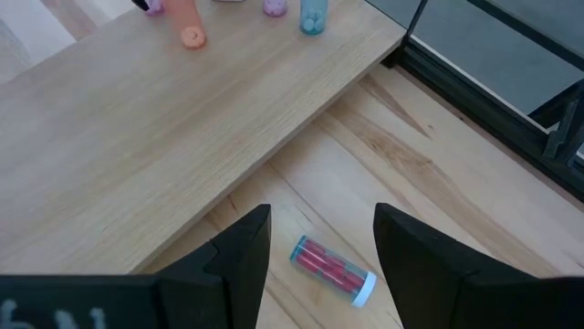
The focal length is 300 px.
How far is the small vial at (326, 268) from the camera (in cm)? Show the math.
Actual size ≈ 6.3 cm
Endpoints: (293, 250), (369, 293)
Size in the image = sqrt((369 - 293)^2 + (293 - 250)^2) = 87 px
Depth = focal length * actual size / size in the image = 300 * 6.3 / 87 = 21.7 cm
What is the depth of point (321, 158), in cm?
27.2
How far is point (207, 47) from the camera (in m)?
0.26
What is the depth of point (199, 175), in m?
0.22
